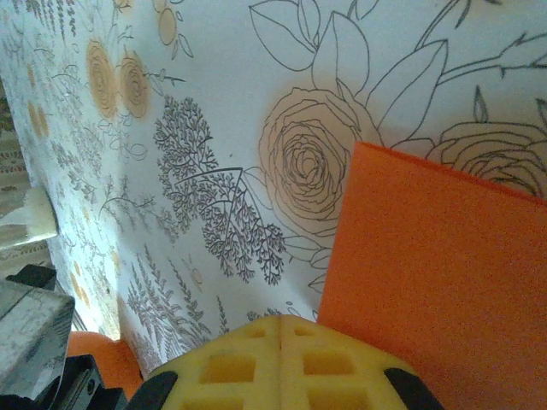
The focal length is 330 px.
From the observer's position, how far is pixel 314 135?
0.08m

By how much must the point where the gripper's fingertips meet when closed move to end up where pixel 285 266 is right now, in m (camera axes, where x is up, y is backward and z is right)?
(0.016, -0.012, 0.002)

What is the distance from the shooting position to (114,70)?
0.527 feet

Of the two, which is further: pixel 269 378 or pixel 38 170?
pixel 38 170

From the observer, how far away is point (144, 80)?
0.14 metres

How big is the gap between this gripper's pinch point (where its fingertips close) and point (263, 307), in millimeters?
28

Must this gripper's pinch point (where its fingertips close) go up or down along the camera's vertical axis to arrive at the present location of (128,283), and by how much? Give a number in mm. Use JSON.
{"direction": "down", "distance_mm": 21}

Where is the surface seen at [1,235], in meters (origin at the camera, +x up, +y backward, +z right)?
(-0.034, -0.367, -0.306)

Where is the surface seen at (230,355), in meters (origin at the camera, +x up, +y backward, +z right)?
(-0.032, -0.071, -0.010)

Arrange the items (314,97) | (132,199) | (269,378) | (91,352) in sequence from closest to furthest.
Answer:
(269,378) < (314,97) < (132,199) < (91,352)

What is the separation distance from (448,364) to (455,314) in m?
0.01

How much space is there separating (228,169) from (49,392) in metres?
0.11

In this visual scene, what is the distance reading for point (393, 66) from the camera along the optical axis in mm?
65

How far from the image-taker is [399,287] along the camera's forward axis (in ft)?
0.23

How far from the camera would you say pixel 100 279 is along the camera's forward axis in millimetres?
304

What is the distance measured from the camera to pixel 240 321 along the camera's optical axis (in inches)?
5.34

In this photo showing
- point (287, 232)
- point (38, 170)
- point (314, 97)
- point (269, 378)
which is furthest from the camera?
point (38, 170)

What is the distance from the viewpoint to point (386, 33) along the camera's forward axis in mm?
64

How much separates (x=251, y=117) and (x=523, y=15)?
0.217 feet

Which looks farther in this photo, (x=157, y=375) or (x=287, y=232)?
(x=287, y=232)

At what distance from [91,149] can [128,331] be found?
0.512 ft

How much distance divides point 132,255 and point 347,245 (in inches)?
7.08

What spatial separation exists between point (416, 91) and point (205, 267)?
11.2 centimetres

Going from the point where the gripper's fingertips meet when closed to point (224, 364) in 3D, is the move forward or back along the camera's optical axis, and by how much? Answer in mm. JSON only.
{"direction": "back", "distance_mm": 21}

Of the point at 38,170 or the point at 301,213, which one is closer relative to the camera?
the point at 301,213

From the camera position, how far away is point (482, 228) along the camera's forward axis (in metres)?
0.06

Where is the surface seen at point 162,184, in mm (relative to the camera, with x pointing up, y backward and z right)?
(10, -154, -52)
